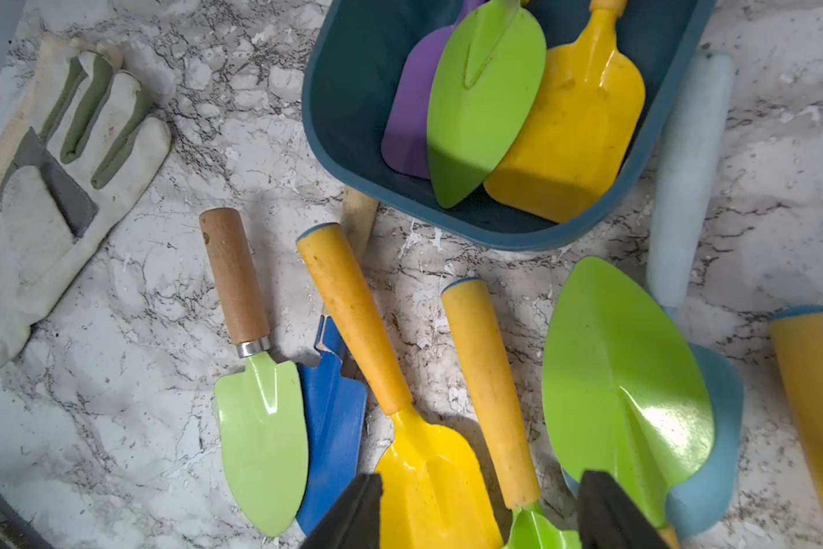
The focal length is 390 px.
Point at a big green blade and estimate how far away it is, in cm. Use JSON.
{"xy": [627, 377], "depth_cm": 17.8}
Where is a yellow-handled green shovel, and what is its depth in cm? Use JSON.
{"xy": [488, 391], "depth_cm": 18.5}
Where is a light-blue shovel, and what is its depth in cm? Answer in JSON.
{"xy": [688, 174], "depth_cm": 16.5}
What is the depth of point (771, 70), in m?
0.190
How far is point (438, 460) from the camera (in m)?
0.211
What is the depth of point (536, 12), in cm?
22.8
